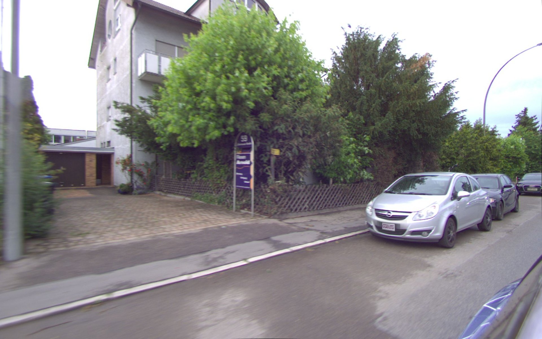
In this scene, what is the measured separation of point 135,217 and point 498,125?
2563cm

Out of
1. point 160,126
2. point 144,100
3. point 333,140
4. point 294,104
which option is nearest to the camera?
point 294,104

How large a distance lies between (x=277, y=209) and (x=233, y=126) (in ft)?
8.60

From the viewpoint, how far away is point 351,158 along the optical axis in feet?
33.8

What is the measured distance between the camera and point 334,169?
10.7 metres

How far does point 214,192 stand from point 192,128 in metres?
2.87

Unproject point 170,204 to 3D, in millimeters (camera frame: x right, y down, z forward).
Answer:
(-3473, 1325, 9996)

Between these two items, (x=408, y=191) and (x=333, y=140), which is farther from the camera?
(x=333, y=140)

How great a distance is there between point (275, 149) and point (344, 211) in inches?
125

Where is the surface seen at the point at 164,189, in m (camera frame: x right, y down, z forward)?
(-5.10, 1.13, 13.95)

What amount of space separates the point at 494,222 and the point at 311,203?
517 centimetres

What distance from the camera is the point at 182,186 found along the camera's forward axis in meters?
12.5

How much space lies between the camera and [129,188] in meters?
14.9

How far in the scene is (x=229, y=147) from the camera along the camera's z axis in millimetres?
9605

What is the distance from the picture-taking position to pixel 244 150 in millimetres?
8372

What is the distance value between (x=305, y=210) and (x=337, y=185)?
1.66m

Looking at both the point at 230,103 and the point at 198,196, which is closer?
the point at 230,103

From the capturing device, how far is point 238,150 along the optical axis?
8.60 metres

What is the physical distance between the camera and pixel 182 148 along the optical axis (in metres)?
12.2

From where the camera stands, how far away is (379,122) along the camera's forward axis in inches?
397

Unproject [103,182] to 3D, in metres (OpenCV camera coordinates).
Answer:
(-11.93, 1.14, 20.38)

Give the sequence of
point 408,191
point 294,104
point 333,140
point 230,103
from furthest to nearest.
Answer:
point 333,140 > point 294,104 > point 230,103 > point 408,191

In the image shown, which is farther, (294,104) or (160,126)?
(160,126)
